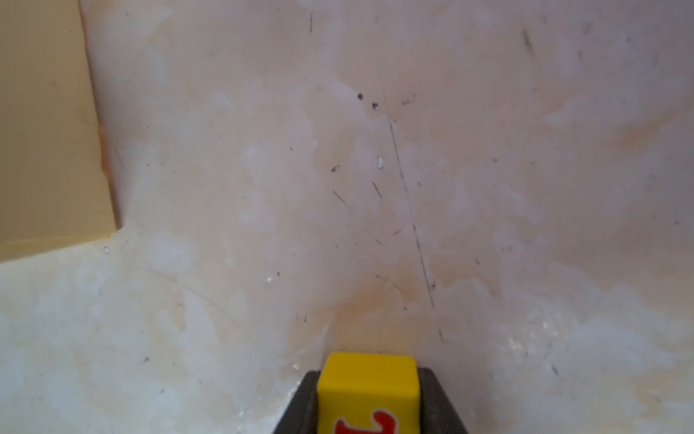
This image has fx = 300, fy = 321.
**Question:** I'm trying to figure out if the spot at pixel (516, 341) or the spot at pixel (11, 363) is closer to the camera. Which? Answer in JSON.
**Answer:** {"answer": "spot at pixel (516, 341)"}

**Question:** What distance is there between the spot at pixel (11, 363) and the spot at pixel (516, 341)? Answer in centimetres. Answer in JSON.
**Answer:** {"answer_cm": 19.2}

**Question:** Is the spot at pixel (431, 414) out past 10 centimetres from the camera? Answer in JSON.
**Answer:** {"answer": false}

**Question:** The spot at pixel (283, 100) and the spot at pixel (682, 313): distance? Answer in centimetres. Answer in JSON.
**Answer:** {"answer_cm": 13.8}

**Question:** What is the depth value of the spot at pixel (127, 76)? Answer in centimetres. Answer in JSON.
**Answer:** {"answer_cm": 11.0}

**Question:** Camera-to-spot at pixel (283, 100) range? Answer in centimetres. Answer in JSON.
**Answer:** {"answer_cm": 10.0}

